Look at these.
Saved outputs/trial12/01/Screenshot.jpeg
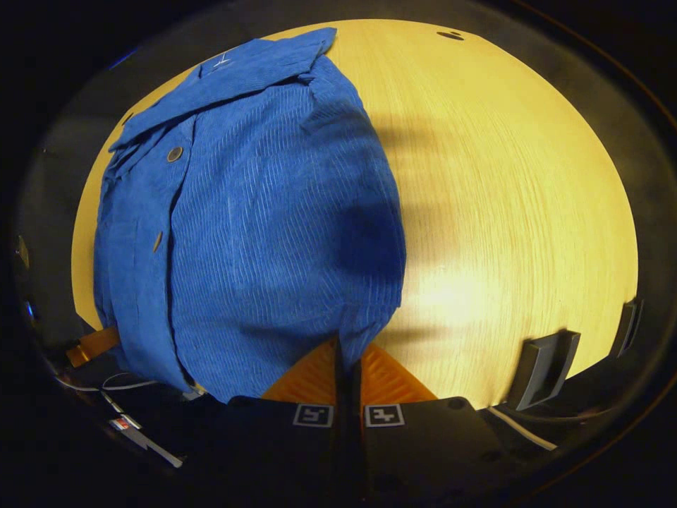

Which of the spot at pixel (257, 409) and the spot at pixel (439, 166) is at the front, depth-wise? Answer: the spot at pixel (257, 409)
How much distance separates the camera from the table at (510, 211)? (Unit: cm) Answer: roughly 12.7 centimetres
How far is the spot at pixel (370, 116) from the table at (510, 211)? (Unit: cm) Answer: roughly 13.8 centimetres
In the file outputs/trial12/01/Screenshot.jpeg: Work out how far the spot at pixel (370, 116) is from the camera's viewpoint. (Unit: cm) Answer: roughly 15.2 centimetres
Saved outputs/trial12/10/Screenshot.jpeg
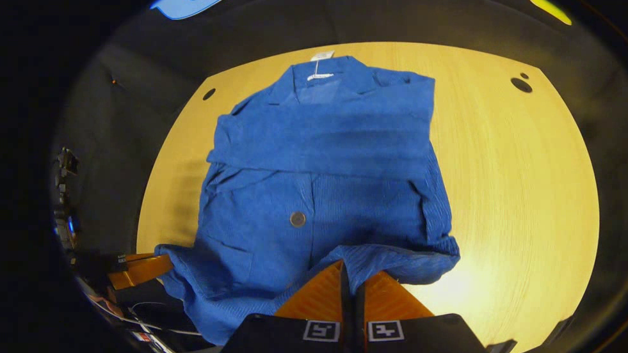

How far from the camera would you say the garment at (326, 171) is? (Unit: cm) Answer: roughly 26.9 centimetres
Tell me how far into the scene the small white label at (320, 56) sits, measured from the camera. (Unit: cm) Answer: roughly 43.3 centimetres
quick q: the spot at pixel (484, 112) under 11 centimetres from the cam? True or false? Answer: false
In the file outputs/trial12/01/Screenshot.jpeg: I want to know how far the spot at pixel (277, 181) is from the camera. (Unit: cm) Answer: roughly 14.7 centimetres
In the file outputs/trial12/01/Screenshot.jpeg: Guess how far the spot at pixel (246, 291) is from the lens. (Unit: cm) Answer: roughly 14.0 centimetres
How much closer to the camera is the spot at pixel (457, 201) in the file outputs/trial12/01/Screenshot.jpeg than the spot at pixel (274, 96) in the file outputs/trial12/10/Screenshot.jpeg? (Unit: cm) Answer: 27.4 centimetres
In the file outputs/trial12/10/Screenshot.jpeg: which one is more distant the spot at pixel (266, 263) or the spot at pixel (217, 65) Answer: the spot at pixel (217, 65)
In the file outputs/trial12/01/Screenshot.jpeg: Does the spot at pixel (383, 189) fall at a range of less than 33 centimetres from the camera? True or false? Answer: true
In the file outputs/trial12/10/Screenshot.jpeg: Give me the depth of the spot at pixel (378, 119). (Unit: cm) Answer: roughly 28.6 centimetres
